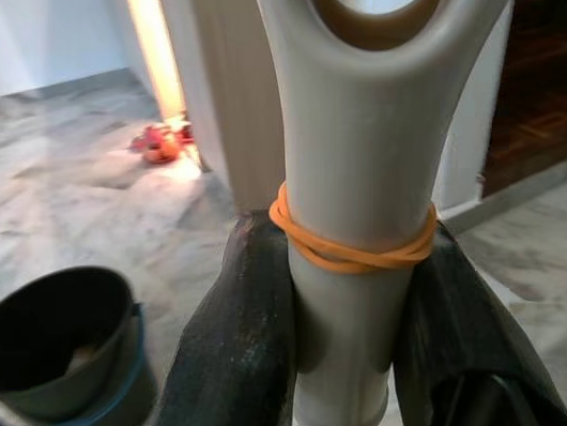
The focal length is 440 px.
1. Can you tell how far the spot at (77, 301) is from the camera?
Roughly 939 mm
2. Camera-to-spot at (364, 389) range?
Roughly 86 mm
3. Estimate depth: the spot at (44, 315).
Roughly 915 mm
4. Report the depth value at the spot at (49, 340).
Roughly 928 mm
